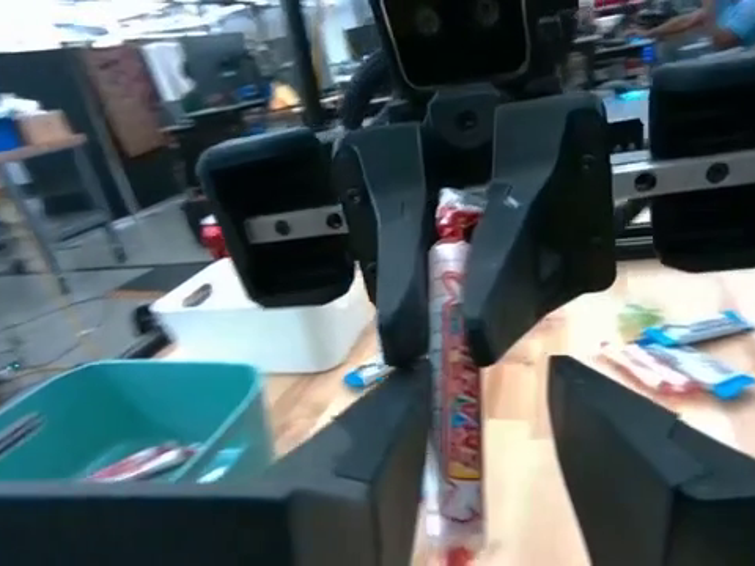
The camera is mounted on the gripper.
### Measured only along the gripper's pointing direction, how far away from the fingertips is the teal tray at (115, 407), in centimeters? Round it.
Roughly 26 centimeters.

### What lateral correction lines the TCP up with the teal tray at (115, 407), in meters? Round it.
Left: 0.28 meters.

